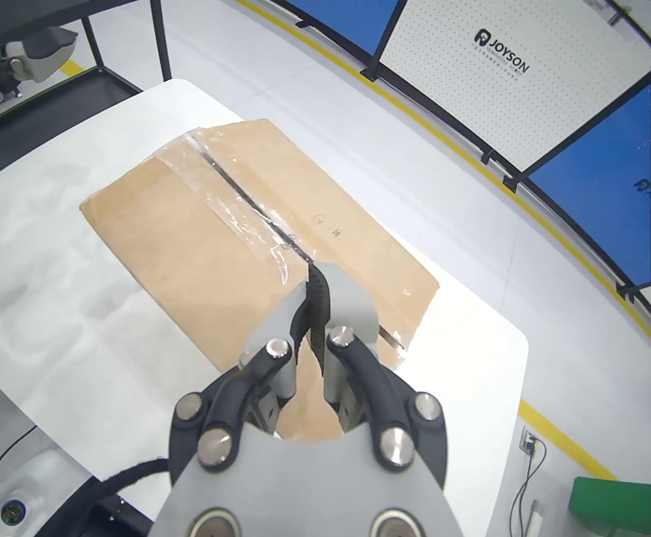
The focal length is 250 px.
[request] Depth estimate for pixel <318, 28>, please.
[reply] 1.93 meters.
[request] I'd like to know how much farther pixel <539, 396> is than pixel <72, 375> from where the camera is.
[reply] 1.00 meters.
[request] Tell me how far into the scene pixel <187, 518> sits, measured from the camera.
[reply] 0.04 meters.
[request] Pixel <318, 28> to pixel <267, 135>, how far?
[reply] 2.49 meters.
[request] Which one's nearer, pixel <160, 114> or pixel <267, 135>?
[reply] Pixel <267, 135>.
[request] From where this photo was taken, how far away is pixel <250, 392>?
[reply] 0.07 meters.
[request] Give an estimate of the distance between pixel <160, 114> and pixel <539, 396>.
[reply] 2.02 meters.
